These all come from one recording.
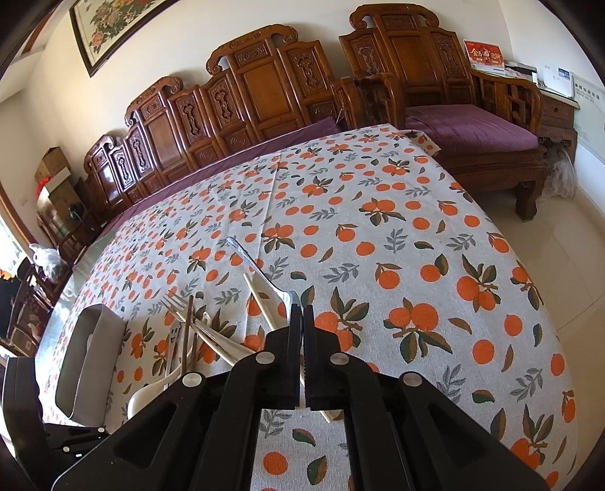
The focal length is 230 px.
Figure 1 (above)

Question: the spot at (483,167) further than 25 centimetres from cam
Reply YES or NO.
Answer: YES

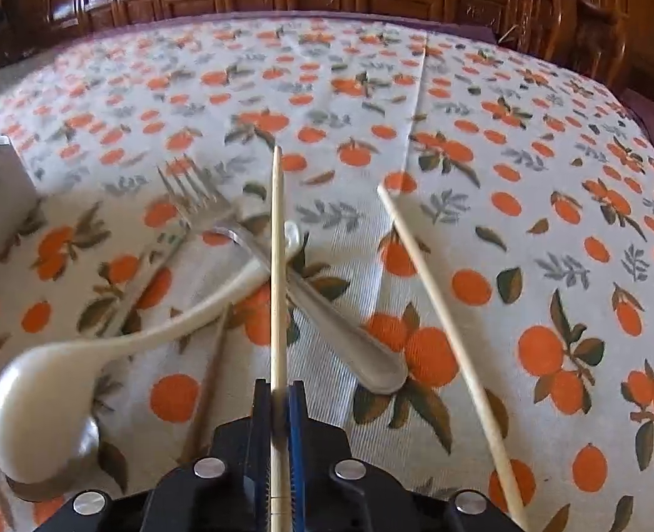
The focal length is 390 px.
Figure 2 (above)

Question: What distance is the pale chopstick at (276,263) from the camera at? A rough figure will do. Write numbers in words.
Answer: sixteen centimetres

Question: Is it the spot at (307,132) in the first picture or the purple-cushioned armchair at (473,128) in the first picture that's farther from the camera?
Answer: the spot at (307,132) in the first picture

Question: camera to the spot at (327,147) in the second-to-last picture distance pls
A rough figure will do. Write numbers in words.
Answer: forty-nine centimetres

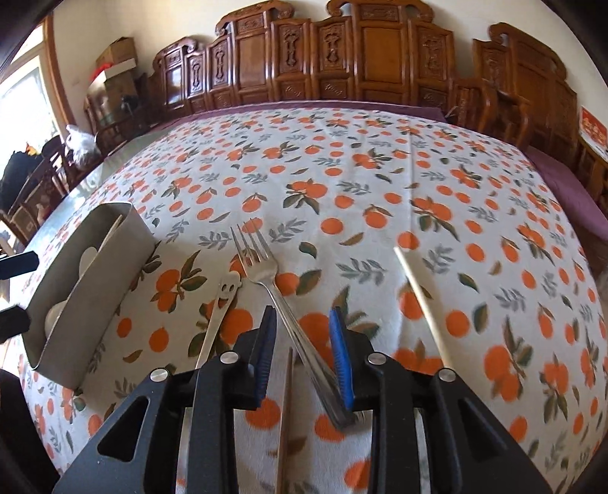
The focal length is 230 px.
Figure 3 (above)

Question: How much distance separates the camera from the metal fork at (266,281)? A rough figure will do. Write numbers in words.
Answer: eighteen centimetres

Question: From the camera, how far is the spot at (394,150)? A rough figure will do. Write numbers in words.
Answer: thirty centimetres

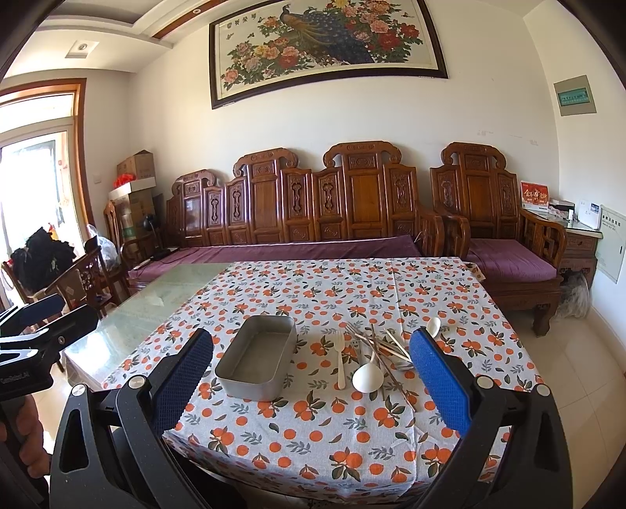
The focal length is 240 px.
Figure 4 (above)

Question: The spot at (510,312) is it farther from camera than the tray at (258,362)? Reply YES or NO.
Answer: YES

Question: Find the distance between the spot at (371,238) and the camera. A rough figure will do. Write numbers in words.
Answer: one hundred fifty-four centimetres

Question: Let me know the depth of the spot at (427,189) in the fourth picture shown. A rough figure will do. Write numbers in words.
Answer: one hundred forty-seven centimetres

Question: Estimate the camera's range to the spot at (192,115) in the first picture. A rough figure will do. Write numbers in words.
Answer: one hundred seven centimetres

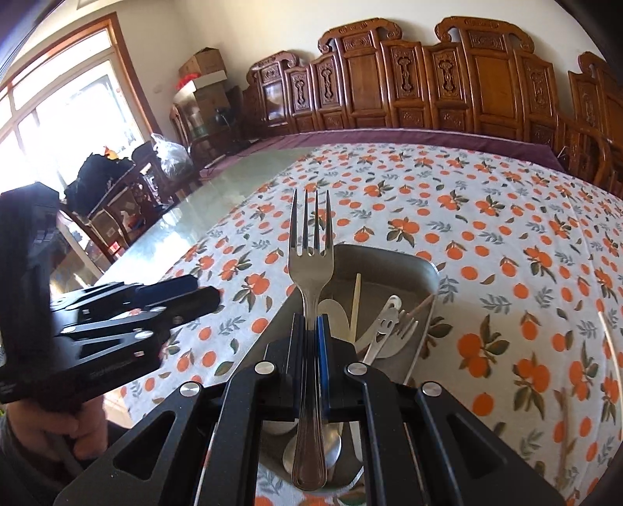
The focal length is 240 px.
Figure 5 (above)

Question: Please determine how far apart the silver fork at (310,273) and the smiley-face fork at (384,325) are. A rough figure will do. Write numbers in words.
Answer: ten centimetres

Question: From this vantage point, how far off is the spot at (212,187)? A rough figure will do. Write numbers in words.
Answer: seventy-three centimetres

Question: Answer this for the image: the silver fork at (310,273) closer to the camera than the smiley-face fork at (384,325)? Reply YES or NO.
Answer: YES

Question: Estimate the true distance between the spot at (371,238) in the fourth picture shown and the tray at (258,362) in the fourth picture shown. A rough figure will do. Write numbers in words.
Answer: one hundred twenty-three centimetres

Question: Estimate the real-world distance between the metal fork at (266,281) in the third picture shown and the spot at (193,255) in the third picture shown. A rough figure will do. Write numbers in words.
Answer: nine centimetres

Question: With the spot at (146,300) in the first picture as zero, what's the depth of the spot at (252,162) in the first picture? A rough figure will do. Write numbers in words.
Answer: twenty-six centimetres

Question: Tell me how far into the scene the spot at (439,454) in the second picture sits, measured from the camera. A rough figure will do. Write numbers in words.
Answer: thirteen centimetres

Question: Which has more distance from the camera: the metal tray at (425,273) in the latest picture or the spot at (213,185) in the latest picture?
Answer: the spot at (213,185) in the latest picture

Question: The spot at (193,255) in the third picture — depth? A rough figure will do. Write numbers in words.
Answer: twenty-one centimetres

